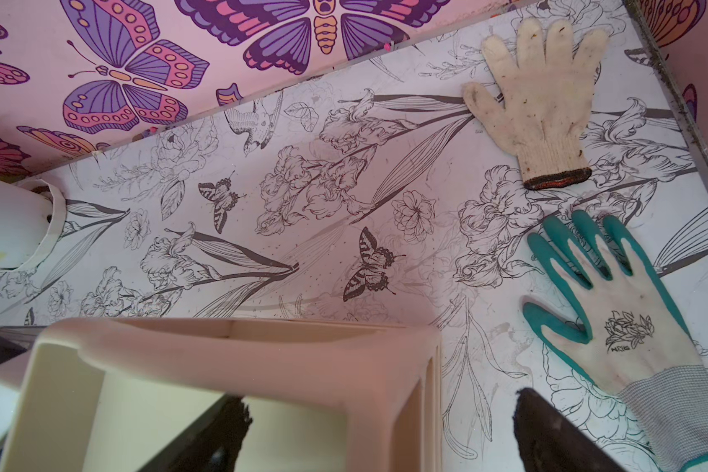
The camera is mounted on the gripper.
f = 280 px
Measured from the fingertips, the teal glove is 0.290 meters away.
